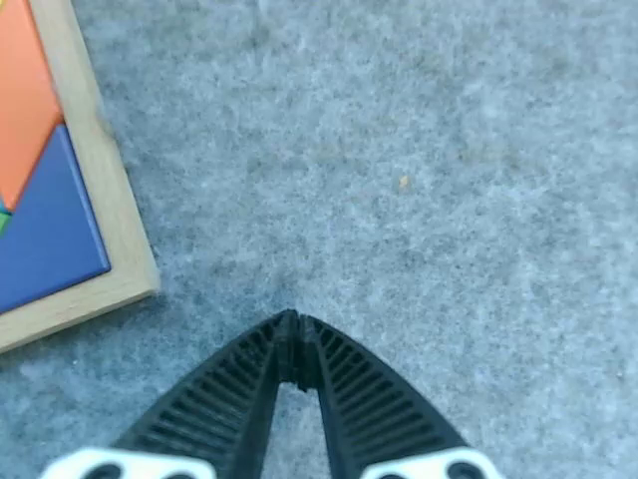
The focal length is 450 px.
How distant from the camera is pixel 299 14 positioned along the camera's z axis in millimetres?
147

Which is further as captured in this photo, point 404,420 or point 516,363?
point 516,363

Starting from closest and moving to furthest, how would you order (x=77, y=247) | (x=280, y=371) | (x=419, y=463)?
1. (x=419, y=463)
2. (x=280, y=371)
3. (x=77, y=247)

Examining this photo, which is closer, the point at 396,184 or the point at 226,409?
the point at 226,409

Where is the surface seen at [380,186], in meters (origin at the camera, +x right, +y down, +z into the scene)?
(0.015, -0.017, 0.138)

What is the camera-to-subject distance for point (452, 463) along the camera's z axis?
7.5 cm

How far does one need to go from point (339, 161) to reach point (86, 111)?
79 millimetres

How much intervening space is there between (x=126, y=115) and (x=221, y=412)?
0.10 metres

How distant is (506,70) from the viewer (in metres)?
0.14

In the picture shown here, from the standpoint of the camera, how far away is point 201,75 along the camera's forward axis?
0.477 ft

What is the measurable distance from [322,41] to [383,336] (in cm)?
9.5

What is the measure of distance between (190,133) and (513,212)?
103 millimetres

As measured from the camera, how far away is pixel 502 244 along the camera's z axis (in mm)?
134

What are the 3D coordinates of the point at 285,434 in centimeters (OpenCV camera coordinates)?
(-1.3, 5.6, 12.9)

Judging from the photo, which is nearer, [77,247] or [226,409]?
[226,409]

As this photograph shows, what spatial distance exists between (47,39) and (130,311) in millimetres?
90

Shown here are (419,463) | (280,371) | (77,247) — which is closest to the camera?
(419,463)

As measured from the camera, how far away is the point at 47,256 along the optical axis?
13.2 centimetres

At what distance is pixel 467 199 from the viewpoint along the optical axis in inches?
5.36

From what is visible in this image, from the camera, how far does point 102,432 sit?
13.3 centimetres

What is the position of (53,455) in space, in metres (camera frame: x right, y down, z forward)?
(-0.082, 0.064, 0.133)

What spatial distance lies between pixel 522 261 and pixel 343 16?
9.5cm

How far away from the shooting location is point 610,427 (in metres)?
0.12
